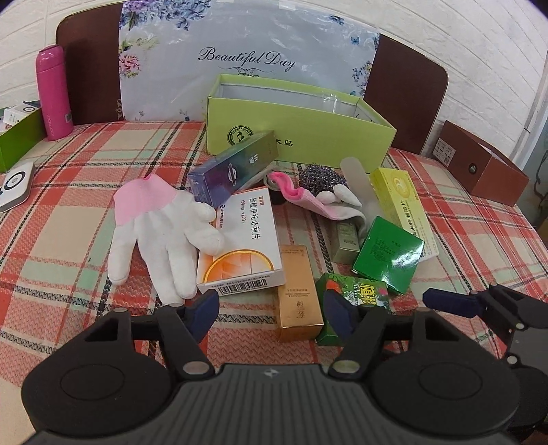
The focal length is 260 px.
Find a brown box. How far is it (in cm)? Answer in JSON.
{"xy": [299, 319], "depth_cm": 17.5}
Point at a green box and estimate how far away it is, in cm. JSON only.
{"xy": [390, 252], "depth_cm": 22.9}
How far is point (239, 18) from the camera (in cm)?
32.1
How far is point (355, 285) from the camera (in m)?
0.208
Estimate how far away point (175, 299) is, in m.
0.184
